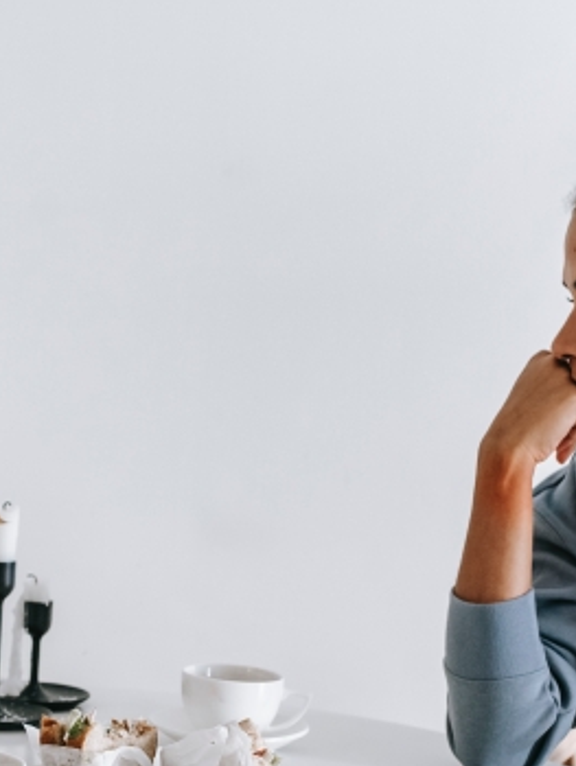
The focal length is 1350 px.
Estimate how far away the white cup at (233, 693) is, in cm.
135.0
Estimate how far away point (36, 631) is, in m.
1.687
